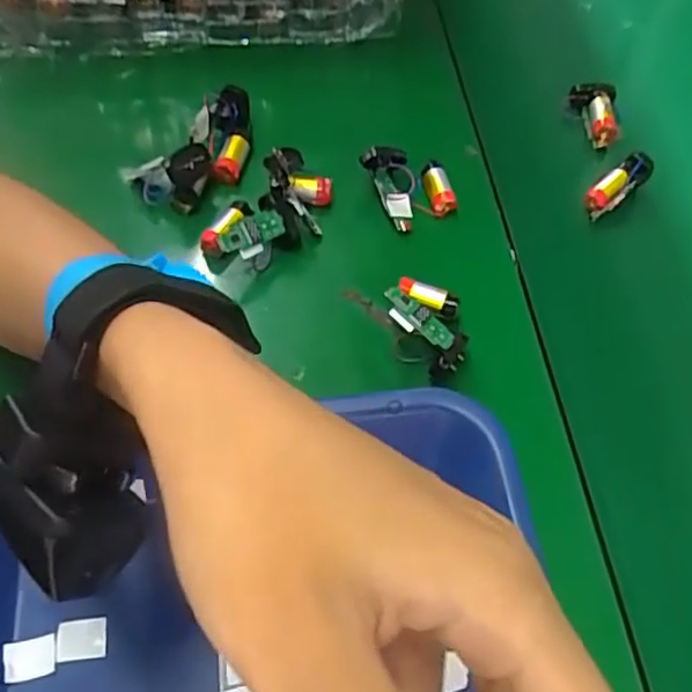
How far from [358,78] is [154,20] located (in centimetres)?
14.1

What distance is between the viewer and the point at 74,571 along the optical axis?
0.205 m

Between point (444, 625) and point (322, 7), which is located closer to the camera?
point (444, 625)

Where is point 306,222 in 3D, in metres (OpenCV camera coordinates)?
(-0.023, -0.074, 0.421)

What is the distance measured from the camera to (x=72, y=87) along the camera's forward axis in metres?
0.498

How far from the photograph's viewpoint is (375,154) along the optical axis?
1.391 feet

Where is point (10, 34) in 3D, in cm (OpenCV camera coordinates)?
(-22.0, -20.7, 48.4)

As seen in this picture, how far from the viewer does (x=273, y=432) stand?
164 millimetres

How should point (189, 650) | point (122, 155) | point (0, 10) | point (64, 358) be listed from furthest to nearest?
point (122, 155) > point (0, 10) > point (189, 650) > point (64, 358)

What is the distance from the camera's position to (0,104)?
50.8cm

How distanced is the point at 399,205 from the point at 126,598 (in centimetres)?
25.9

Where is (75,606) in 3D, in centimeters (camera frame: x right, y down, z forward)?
(-11.2, 10.9, 30.7)

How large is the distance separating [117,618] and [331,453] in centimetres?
19.2

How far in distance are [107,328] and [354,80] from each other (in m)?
0.358

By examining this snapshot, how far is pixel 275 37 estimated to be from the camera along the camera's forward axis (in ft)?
1.641

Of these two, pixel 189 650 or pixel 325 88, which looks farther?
pixel 325 88

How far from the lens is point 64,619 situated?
30.8cm

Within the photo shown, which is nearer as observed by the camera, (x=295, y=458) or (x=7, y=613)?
(x=295, y=458)

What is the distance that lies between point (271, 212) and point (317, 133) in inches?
6.25

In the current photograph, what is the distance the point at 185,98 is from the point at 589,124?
289 millimetres

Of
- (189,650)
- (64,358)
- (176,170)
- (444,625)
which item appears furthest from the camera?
(176,170)

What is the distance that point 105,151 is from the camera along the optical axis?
52.9cm

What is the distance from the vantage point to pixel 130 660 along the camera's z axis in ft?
0.987
